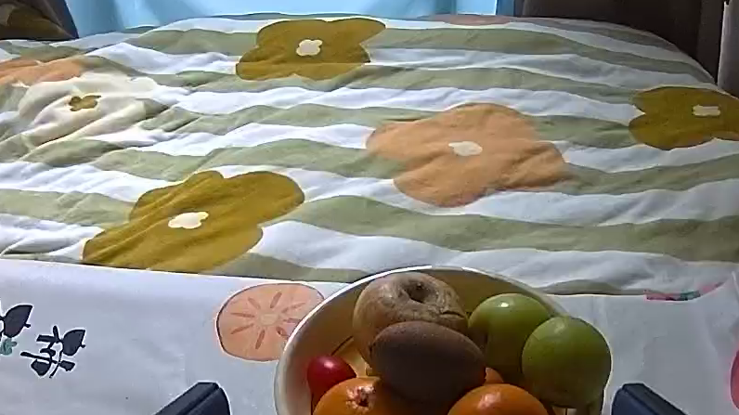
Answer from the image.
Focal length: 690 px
Suppose a gust pushed the brown kiwi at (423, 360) rightward in the camera's view. Would that bring it nearer to the green apple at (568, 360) side to side?
Answer: yes
Pushing the green apple from its right side in the image, would it travel toward the middle or the edge of the photo?
Answer: the middle
